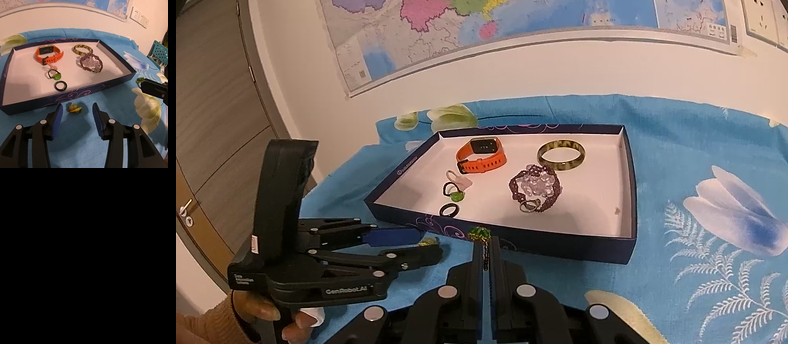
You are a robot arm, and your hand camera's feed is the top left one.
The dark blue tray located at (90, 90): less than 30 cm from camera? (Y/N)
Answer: Y
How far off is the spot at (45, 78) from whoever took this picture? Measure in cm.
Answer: The spot at (45, 78) appears at a camera distance of 15.6 cm.
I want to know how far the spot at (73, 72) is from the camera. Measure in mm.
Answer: The depth of the spot at (73, 72) is 185 mm.
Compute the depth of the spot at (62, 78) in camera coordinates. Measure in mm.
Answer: In camera coordinates, the spot at (62, 78) has a depth of 165 mm.
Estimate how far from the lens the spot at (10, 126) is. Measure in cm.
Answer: In this image, the depth of the spot at (10, 126) is roughly 8.2 cm.
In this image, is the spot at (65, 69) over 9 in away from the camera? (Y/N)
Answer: N
